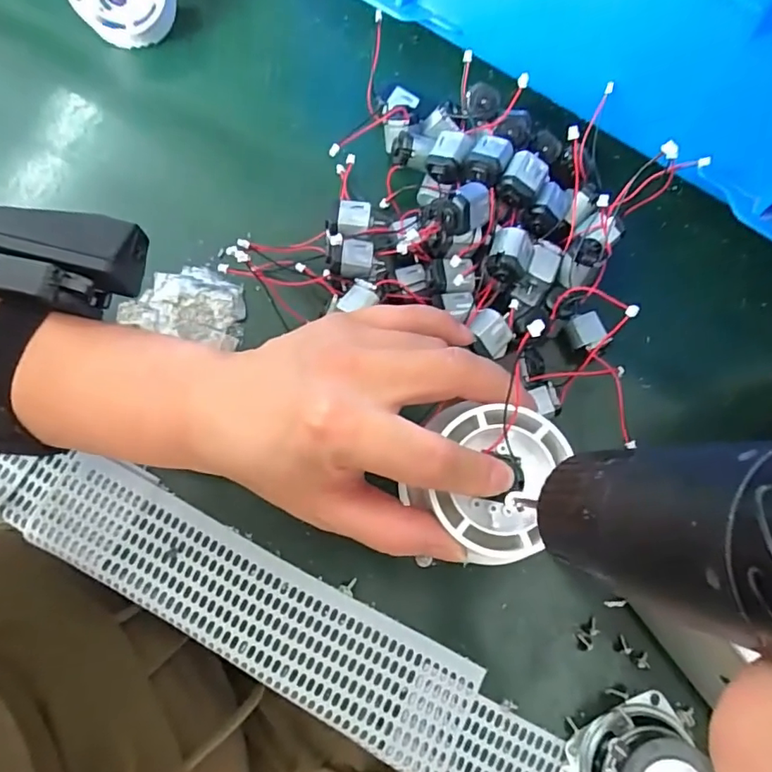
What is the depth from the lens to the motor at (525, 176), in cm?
26.5
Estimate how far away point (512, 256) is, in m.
0.252
